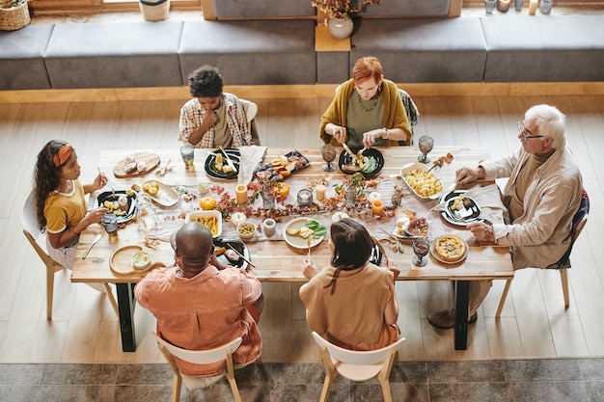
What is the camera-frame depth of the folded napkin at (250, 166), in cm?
390.8
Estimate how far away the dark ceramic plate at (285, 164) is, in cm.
386.3
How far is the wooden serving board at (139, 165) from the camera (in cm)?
390.0
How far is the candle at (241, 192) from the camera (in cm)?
363.7
